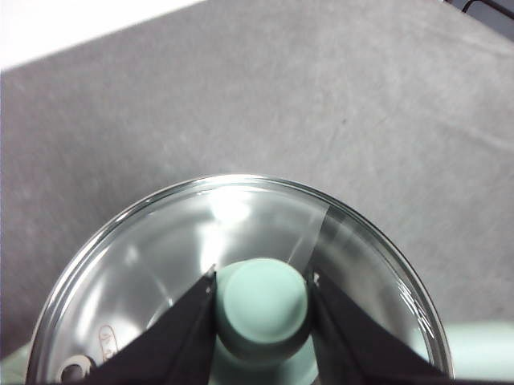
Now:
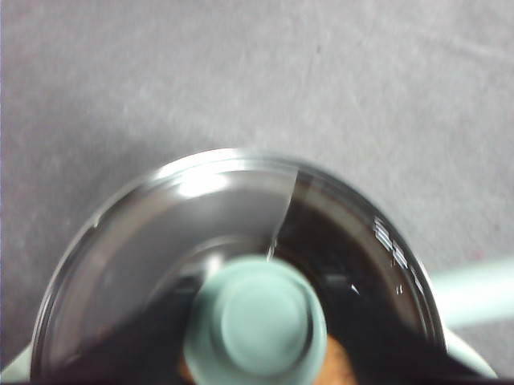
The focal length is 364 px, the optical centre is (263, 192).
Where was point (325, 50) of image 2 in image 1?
[350, 123]
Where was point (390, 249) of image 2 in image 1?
moved
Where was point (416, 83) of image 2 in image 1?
[431, 162]
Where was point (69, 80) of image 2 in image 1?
[121, 117]
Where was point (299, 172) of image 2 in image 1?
moved
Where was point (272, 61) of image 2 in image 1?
[301, 125]
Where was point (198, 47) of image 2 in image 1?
[238, 105]
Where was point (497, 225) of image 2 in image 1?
[501, 308]
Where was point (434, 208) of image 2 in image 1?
[439, 280]
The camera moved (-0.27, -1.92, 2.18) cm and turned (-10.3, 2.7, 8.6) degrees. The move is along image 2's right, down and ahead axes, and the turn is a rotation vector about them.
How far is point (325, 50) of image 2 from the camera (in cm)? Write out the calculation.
Match in image 1: (350, 123)
Lens distortion: small
Corrected for the turn = (350, 123) rotated by (10.3, -2.7, -8.6) degrees = (320, 41)
Disparity in y = 41 − 50 = -9 px, too small to triangulate
Depth by eye ≈ 40.4 cm
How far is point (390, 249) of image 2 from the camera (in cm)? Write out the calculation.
Match in image 1: it moved, so can't triangulate
Depth by eye ≈ 17.1 cm
